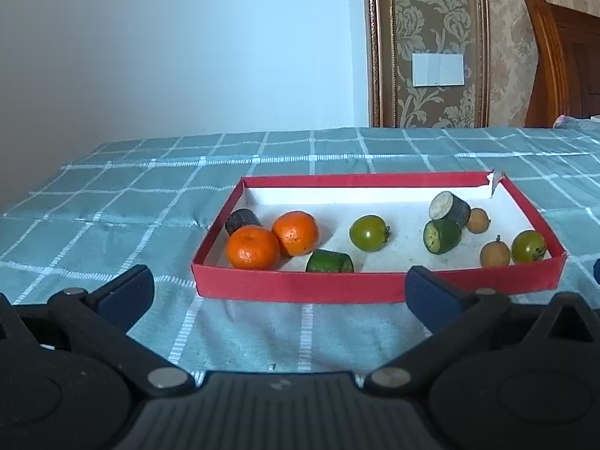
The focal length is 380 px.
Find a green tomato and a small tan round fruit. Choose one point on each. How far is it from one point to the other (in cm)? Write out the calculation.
Green tomato: pixel (367, 231), depth ≈ 32.9 cm
Small tan round fruit: pixel (478, 222), depth ≈ 34.1 cm
Gap in the image plane ≈ 12.0 cm
Depth gap = 34.1 - 32.9 = 1.2 cm
Total distance = √(gap in the image plane² + depth gap²) = √(12.0² + 1.2²) = 12.1 cm
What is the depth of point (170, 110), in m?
0.941
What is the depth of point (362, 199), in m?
0.431
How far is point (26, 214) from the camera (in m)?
0.454
